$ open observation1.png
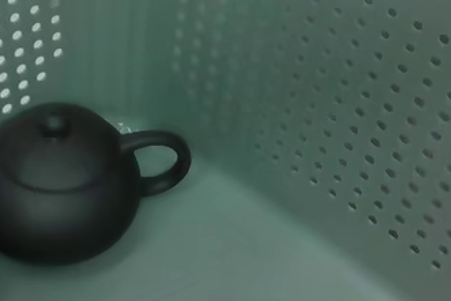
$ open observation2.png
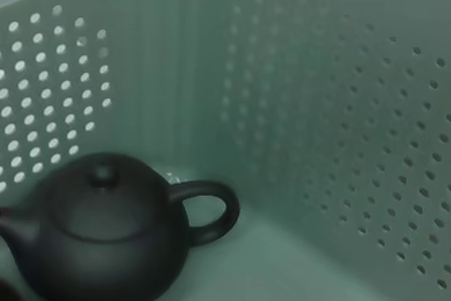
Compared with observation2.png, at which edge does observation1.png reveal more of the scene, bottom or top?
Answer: Bottom
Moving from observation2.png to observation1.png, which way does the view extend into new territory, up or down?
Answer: Down
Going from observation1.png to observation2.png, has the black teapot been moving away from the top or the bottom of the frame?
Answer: The top
